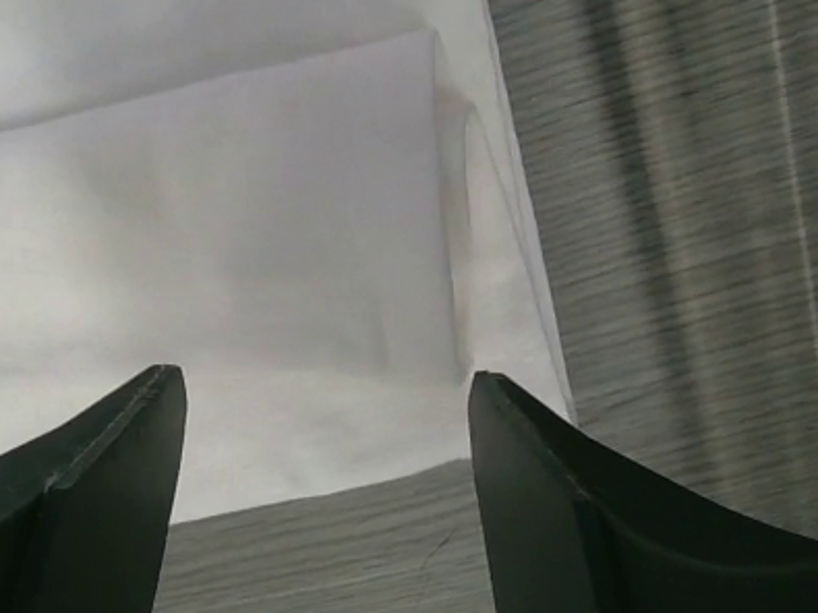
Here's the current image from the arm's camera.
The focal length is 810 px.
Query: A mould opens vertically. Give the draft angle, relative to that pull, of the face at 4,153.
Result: Around 90°.
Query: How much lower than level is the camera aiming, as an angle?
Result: Around 64°.
